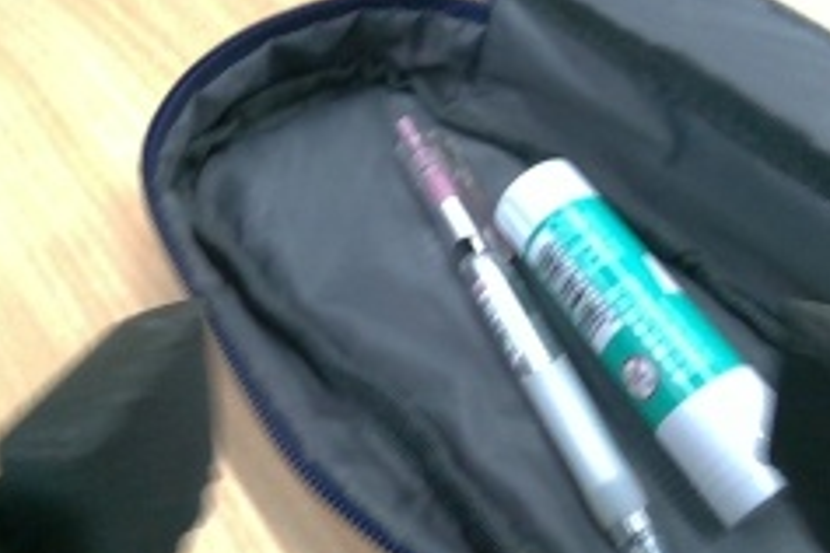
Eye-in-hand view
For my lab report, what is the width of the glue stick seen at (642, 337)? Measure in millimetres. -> The true width of the glue stick seen at (642, 337) is 24 mm.
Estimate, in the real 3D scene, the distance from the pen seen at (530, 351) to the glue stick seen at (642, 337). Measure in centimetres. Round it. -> The segment joining the pen seen at (530, 351) and the glue stick seen at (642, 337) has a length of 3 cm.
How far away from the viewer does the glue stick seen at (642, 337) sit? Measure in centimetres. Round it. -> In camera coordinates, the glue stick seen at (642, 337) has a depth of 17 cm.
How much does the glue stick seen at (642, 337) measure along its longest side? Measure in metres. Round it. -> Tip to tip, the glue stick seen at (642, 337) measures about 0.09 m.
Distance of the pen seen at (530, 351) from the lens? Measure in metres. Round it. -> The pen seen at (530, 351) lies at roughly 0.18 m from the camera.
